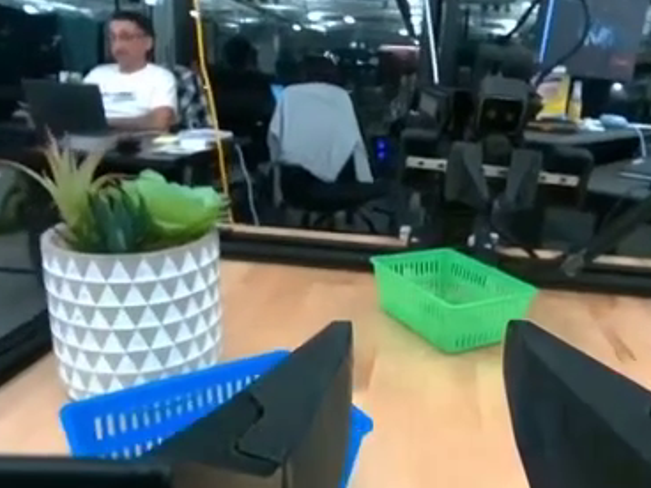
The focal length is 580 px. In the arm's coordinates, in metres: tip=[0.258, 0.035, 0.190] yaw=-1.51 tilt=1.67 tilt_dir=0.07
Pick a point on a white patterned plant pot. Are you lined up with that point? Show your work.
White patterned plant pot: pixel (133, 301)
Going straight down, the gripper lands: below the picture
Offset right in the picture ≈ -0.167 m
Offset up in the picture ≈ 0.282 m
Picture right, in the arm's axes = (cos(yaw), sin(yaw)) = (cos(-1.51), sin(-1.51)) = (0.061, -0.998)
Picture up, in the arm's axes = (-sin(yaw), cos(yaw)) = (0.998, 0.061)
Move = offset right × picture right + offset up × picture up = -0.167 × (0.061, -0.998) + 0.282 × (0.998, 0.061) = (0.271, 0.184) m
Goal = tip + move = (0.258, 0.035) + (0.271, 0.184) = (0.529, 0.219) m
Length of the move = √(0.271² + 0.184²) = 0.328 m
Lined up (within 0.02 m)? 0.328 ≥ 0.02, so no
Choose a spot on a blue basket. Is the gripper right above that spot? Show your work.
Blue basket: pixel (121, 423)
Going straight down, the gripper lands: below the picture
Offset right in the picture ≈ -0.150 m
Offset up in the picture ≈ 0.215 m
Picture right, in the arm's axes = (cos(yaw), sin(yaw)) = (cos(-1.51), sin(-1.51)) = (0.061, -0.998)
Picture up, in the arm's axes = (-sin(yaw), cos(yaw)) = (0.998, 0.061)
Move = offset right × picture right + offset up × picture up = -0.150 × (0.061, -0.998) + 0.215 × (0.998, 0.061) = (0.205, 0.163) m
Goal = tip + move = (0.258, 0.035) + (0.205, 0.163) = (0.463, 0.198) m
Length of the move = √(0.205² + 0.163²) = 0.262 m
Lined up (within 0.02 m)? 0.262 ≥ 0.02, so no
